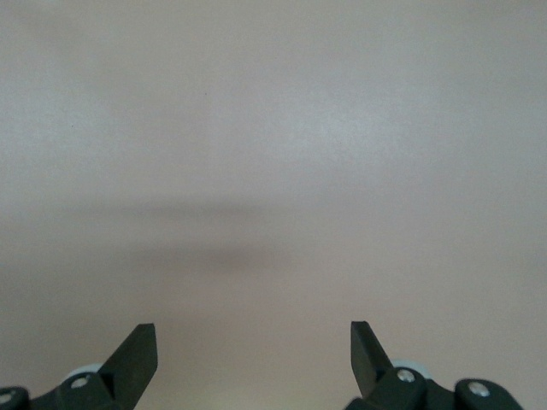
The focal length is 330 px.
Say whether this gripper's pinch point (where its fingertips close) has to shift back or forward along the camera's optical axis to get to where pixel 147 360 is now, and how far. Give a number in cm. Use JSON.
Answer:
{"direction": "back", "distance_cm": 2.2}

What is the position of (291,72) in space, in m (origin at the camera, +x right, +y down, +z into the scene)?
(0.027, -0.233, 0.572)

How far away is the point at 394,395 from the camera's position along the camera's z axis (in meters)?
0.096

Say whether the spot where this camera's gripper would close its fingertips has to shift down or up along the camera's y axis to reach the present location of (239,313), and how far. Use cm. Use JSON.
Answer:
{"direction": "down", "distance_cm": 14.9}

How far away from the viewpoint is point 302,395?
0.659 meters

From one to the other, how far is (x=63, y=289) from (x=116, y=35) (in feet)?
1.577

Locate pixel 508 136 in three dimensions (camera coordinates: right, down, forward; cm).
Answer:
(41.3, -12.5, 58.1)

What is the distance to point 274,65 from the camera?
1.871 ft

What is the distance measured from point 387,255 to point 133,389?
0.558 meters

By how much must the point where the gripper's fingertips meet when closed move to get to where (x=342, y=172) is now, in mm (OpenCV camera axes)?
(131, -122, 433)

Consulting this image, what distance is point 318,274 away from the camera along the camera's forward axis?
2.059 ft

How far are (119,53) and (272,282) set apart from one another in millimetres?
493

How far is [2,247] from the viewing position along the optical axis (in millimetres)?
624

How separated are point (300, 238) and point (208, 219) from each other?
174mm

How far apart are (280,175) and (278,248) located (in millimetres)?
138

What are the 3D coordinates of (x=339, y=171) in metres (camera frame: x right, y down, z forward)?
(0.115, -0.063, 0.597)

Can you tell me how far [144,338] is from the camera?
13.9cm

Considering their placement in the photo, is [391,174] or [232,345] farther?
[232,345]

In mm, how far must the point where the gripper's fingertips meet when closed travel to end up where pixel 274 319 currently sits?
504

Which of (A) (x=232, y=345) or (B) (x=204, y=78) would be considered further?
(A) (x=232, y=345)

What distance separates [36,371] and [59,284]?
0.183 m

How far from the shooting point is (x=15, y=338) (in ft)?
2.108

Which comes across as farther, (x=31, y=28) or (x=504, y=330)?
(x=504, y=330)

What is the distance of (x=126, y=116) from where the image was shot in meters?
0.585

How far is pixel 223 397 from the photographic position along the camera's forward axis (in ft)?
2.161
